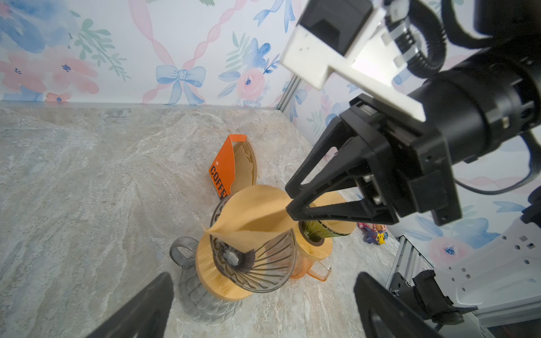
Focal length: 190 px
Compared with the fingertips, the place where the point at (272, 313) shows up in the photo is lower.
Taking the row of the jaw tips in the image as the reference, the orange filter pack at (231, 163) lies above it.
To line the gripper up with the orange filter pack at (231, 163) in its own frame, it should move 68 mm to the left and 73 mm down.
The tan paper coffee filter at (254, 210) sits 96 mm from the gripper's fingertips.
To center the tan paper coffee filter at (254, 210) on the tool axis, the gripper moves 10 mm to the left and 28 mm down.
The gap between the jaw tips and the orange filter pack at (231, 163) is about 316 mm.
